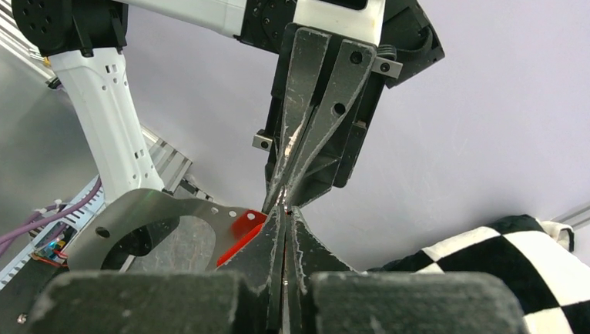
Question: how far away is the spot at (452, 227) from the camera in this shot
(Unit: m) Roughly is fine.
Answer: 0.82 m.

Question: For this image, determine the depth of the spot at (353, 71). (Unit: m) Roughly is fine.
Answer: 0.20 m.

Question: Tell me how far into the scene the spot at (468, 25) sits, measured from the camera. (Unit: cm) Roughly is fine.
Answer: 57 cm.

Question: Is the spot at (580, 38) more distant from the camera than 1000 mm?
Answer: No.

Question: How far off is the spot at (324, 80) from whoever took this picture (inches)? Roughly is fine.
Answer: 8 in.

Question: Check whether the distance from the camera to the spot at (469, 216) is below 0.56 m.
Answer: No.

